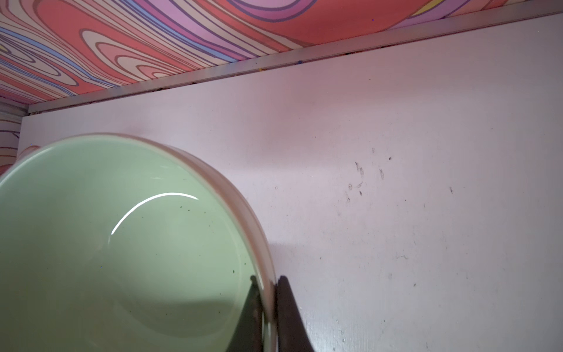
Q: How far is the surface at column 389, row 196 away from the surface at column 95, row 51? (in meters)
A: 0.52
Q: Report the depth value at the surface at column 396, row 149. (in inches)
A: 10
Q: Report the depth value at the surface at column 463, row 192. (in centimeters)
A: 23
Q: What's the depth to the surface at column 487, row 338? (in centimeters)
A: 21
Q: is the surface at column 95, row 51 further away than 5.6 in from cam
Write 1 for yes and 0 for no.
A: 1
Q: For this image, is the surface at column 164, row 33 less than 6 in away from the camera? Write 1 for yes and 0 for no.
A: 0
